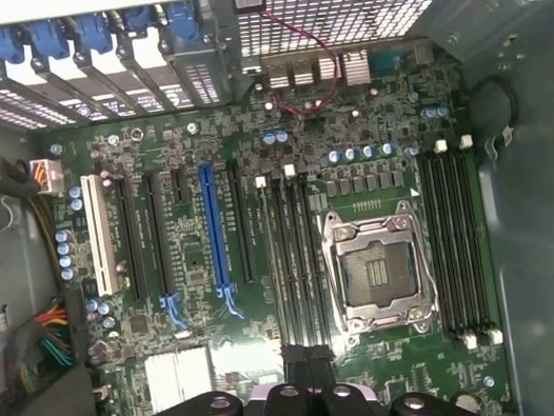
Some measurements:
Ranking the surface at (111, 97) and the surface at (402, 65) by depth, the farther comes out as the surface at (402, 65).
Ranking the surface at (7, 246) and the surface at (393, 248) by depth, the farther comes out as the surface at (393, 248).
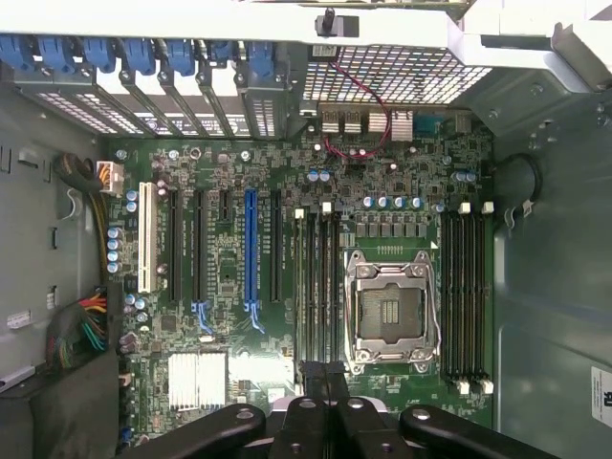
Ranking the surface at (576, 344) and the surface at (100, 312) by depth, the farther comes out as the surface at (100, 312).
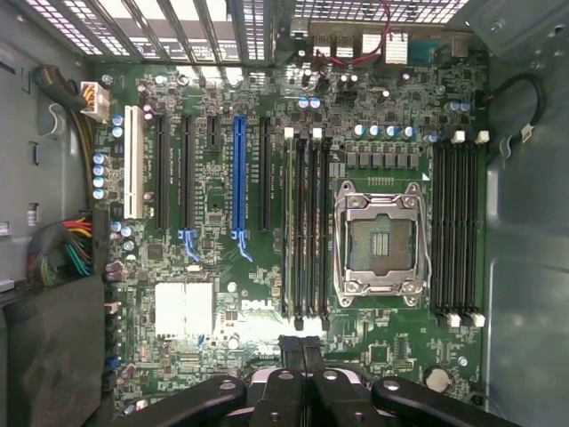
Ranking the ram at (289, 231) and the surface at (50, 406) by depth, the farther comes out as the ram at (289, 231).
